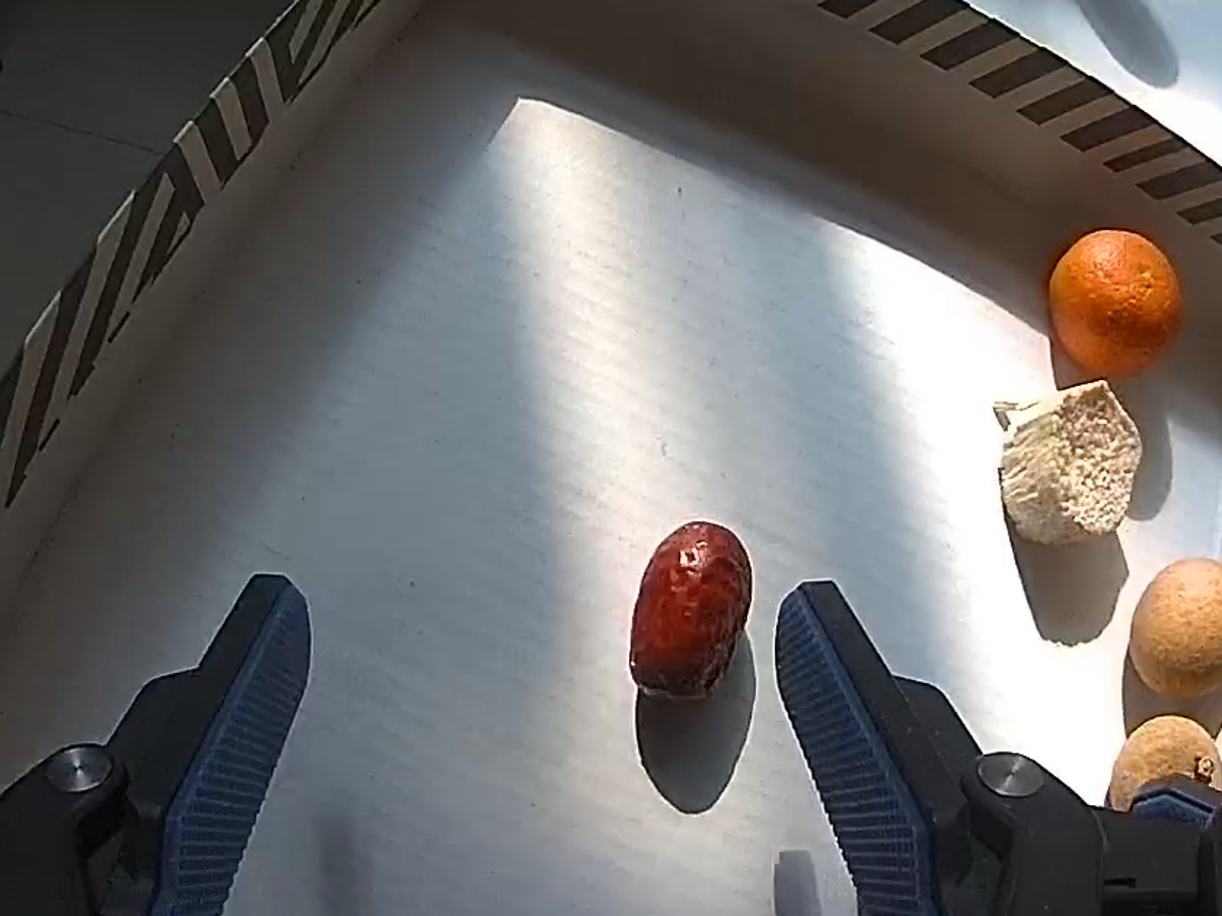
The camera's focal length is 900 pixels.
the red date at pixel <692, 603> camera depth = 0.13 m.
